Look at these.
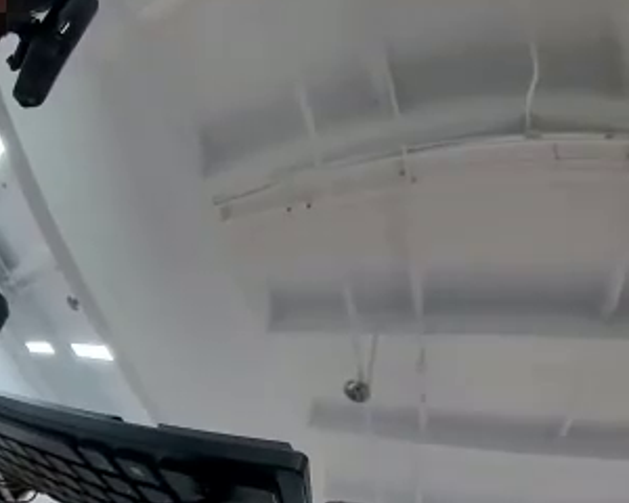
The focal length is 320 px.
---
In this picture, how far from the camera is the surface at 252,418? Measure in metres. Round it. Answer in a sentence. Relative to the camera, the surface at 252,418 sits at a depth of 2.8 m.
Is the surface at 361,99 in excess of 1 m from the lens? Yep
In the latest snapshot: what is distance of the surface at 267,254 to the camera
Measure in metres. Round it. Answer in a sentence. Measured from the camera, the surface at 267,254 is 2.7 m away.
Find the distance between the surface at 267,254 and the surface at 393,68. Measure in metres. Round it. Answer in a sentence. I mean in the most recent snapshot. The real-world distance between the surface at 267,254 and the surface at 393,68 is approximately 1.6 m.
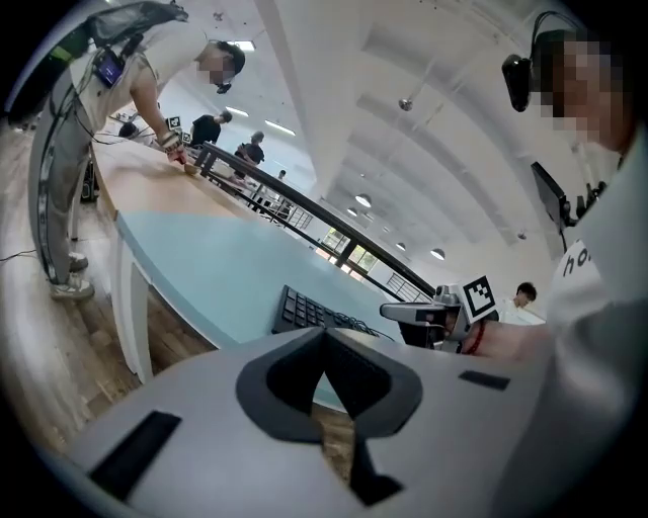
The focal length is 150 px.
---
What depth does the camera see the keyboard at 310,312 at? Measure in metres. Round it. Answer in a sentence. Along the camera's viewing axis, the keyboard at 310,312 is 0.3 m out.
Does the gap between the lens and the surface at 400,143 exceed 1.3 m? Yep
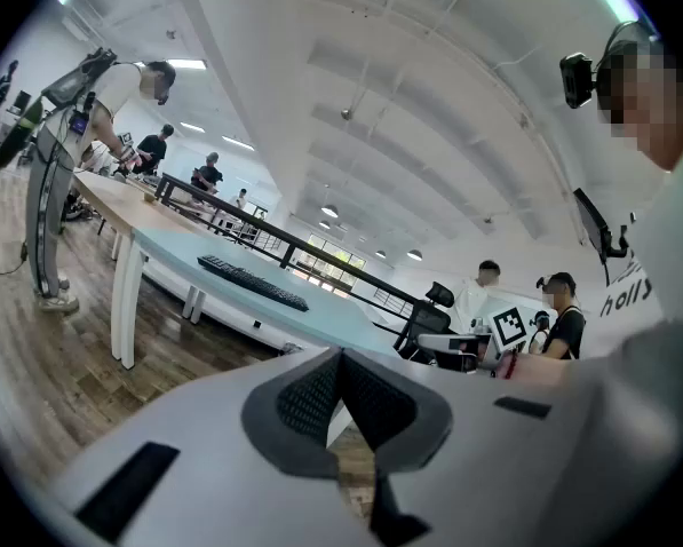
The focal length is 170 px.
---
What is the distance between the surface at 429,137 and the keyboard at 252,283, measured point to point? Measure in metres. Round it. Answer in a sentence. A straight line from the surface at 429,137 to the keyboard at 252,283 would be 3.6 m long.
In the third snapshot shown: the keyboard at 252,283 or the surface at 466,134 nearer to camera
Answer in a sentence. Depth-wise, of the keyboard at 252,283 and the surface at 466,134, the nearer is the keyboard at 252,283.
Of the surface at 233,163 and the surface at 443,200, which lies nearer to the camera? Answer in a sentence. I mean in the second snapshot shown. Between the surface at 233,163 and the surface at 443,200, the lens is nearest to the surface at 233,163.
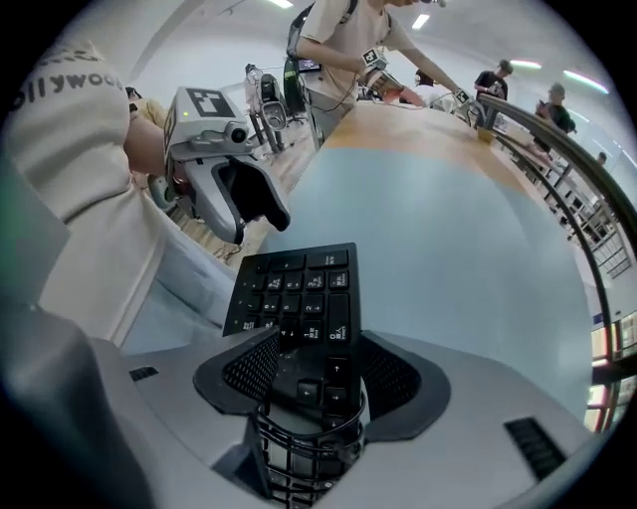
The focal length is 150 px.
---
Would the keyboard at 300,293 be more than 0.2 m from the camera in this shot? Nope
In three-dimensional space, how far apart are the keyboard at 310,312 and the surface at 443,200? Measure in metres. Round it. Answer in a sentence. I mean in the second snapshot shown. Between the keyboard at 310,312 and the surface at 443,200, the distance is 5.3 m.
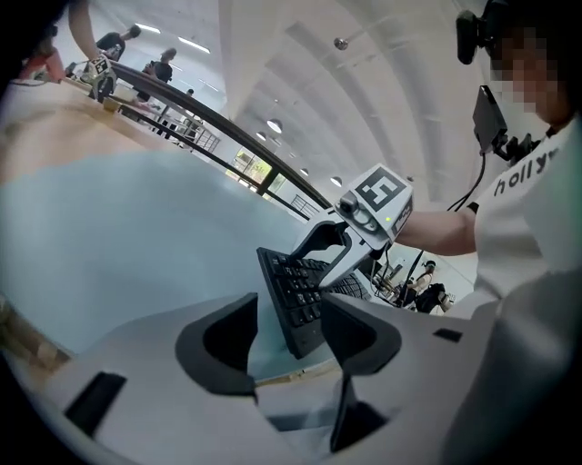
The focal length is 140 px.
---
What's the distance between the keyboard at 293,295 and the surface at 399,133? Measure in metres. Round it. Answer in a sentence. The segment joining the keyboard at 293,295 and the surface at 399,133 has a length of 4.3 m.
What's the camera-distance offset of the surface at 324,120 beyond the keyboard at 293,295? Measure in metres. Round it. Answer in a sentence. In this image, the surface at 324,120 is behind the keyboard at 293,295 by roughly 3.7 m.
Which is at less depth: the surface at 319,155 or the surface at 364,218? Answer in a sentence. Measured from the camera, the closer of the surface at 319,155 and the surface at 364,218 is the surface at 364,218.
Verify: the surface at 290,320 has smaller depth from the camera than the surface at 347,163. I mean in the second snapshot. Yep
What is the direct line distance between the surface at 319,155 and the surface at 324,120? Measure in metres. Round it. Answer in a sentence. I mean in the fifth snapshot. The actual distance between the surface at 319,155 and the surface at 324,120 is close to 2.4 m.
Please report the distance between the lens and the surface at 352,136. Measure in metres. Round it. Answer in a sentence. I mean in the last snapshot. The distance from the camera to the surface at 352,136 is 3.8 m.
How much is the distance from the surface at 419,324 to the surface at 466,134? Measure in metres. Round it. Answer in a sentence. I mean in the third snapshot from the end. Measured point to point, the surface at 419,324 and the surface at 466,134 are 2.9 m apart.
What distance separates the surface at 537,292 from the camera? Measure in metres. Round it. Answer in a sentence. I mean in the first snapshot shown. The estimated depth of the surface at 537,292 from the camera is 2.0 m.
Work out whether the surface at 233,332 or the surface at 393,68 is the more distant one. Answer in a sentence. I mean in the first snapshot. Between the surface at 233,332 and the surface at 393,68, the one lying at greater depth is the surface at 233,332.
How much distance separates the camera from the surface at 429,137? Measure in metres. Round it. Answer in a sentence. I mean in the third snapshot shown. The surface at 429,137 lies at roughly 2.4 m from the camera.
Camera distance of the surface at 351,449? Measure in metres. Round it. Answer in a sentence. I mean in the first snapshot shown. The camera's distance to the surface at 351,449 comes out to 3.3 m.
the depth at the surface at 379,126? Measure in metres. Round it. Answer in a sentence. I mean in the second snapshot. The camera is separated from the surface at 379,126 by 2.9 m.
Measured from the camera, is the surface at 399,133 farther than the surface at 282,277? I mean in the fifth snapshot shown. Yep
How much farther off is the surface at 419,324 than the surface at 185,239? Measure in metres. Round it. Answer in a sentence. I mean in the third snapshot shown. The distance from the camera to the surface at 419,324 exceeds that to the surface at 185,239 by 1.0 m.
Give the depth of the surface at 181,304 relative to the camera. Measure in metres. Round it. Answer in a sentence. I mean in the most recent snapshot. The surface at 181,304 appears at a camera distance of 0.1 m.
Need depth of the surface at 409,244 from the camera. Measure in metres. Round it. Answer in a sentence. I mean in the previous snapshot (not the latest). Seen from the camera, the surface at 409,244 lies at a depth of 0.2 m.
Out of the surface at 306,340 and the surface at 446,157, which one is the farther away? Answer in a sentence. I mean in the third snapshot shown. Comparing the surface at 306,340 with the surface at 446,157, the object at greater depth is the surface at 446,157.
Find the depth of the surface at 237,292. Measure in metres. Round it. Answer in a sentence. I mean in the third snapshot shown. The surface at 237,292 has a depth from the camera of 0.5 m.
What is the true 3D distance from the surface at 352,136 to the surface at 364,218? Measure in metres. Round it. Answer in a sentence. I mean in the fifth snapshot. A straight line from the surface at 352,136 to the surface at 364,218 would be 5.2 m long.
